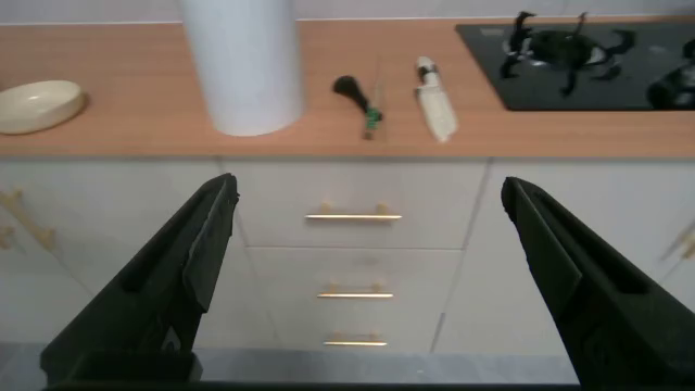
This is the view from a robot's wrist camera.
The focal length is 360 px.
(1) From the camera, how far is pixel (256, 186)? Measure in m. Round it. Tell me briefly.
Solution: From the lens, pixel (256, 186) is about 0.53 metres away.
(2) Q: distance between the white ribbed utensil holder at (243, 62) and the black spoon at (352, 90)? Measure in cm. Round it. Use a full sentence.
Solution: distance from the white ribbed utensil holder at (243, 62) to the black spoon at (352, 90) is roughly 18 centimetres
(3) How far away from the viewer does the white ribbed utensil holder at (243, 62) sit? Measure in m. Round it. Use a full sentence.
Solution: The white ribbed utensil holder at (243, 62) has a depth from the camera of 0.42 metres.
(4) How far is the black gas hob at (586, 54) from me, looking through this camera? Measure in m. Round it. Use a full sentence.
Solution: The black gas hob at (586, 54) has a depth from the camera of 0.63 metres.
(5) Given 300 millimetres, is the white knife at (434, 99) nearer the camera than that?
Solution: No.
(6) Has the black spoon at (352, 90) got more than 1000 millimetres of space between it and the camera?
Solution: No.
